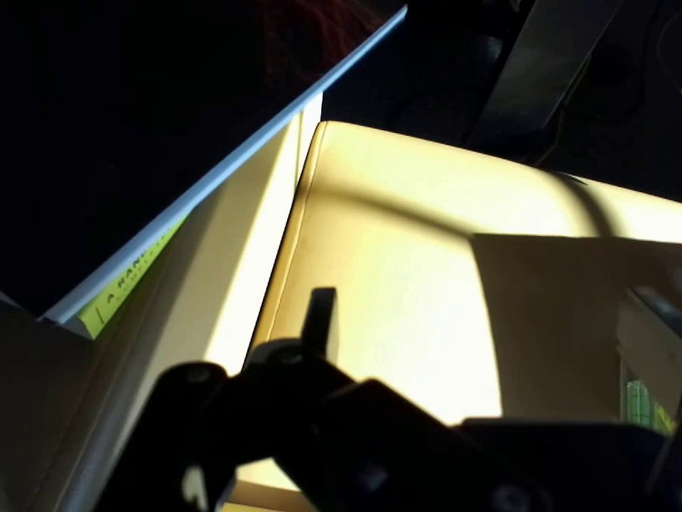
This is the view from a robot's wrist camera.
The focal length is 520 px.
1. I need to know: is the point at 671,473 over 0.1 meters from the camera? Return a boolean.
false
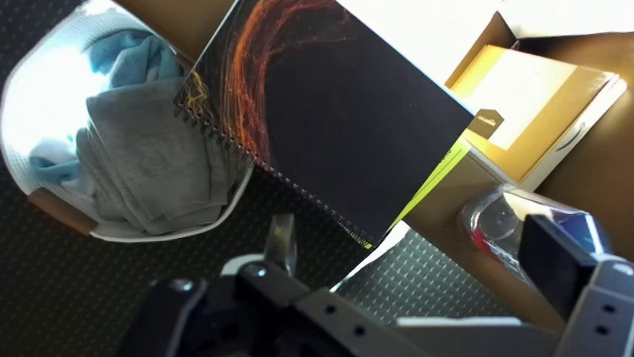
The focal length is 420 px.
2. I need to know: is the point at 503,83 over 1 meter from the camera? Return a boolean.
false
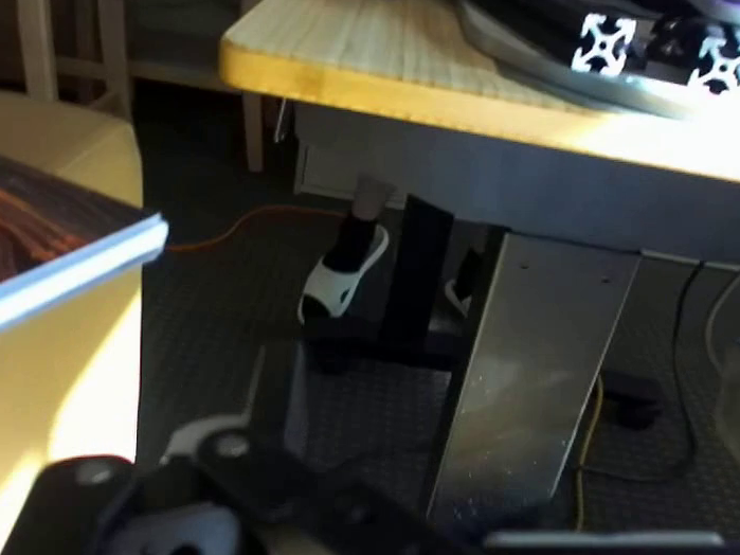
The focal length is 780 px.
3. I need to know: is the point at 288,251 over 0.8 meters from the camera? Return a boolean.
true
